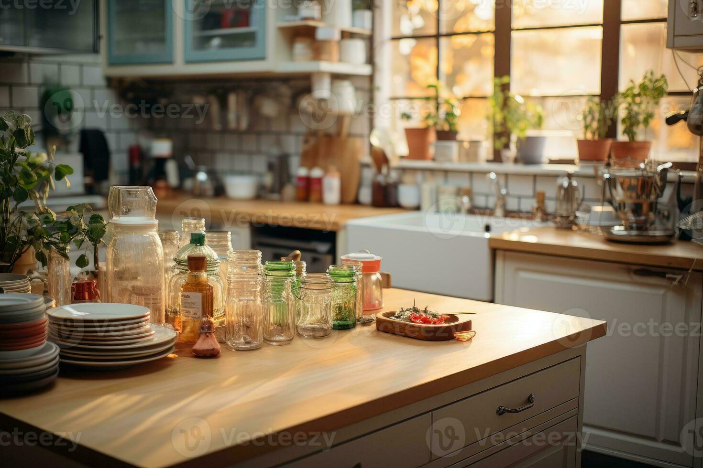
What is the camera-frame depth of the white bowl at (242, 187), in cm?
465.6
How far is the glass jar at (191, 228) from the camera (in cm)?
188.1
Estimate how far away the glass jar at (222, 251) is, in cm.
192.1
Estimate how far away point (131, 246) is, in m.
1.694
